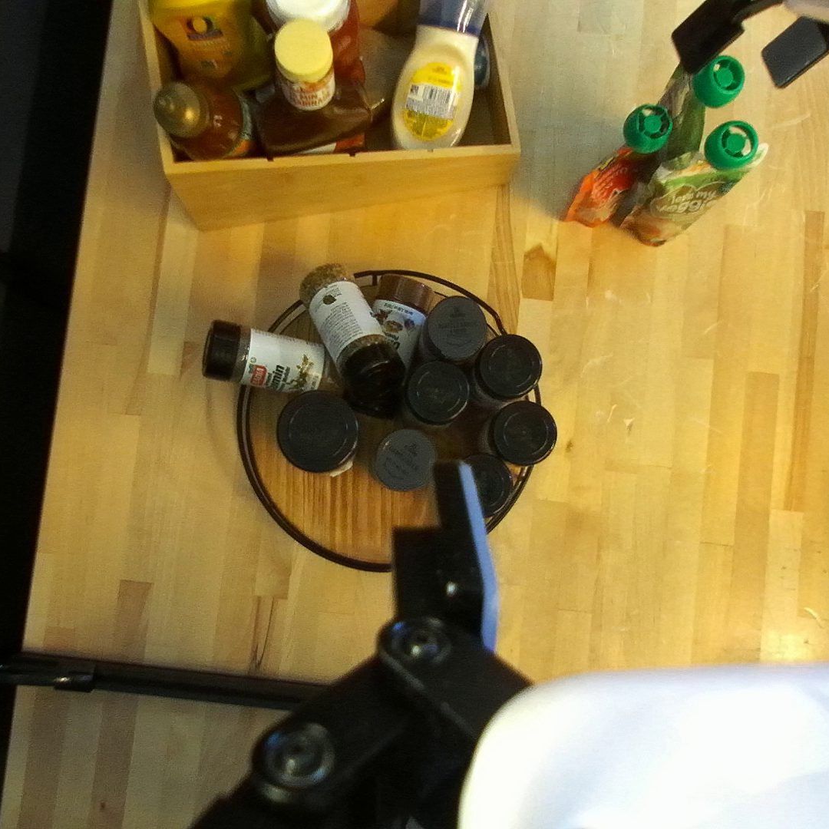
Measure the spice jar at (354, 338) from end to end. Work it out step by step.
True size ≈ 13.3 cm
Edge pixels: (321, 265), (391, 416)
Size in pixels = √((391 − 321)² + (416 − 265)²) = 166 px
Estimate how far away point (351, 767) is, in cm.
9.4
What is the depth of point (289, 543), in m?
0.675
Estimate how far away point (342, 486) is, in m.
0.664
